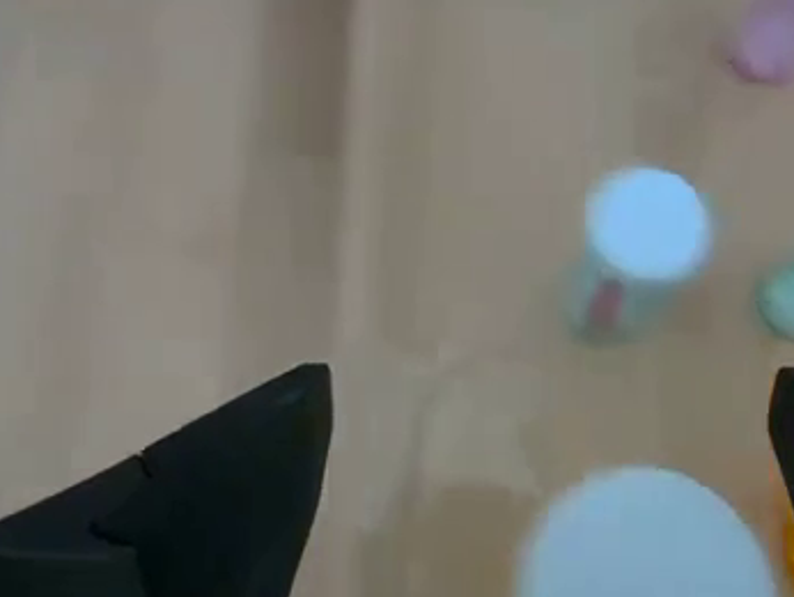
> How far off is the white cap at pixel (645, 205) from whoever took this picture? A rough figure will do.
16 centimetres
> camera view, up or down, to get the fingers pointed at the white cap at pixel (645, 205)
Up
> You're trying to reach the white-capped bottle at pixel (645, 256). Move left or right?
Right
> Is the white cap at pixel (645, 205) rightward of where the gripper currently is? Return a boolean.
True
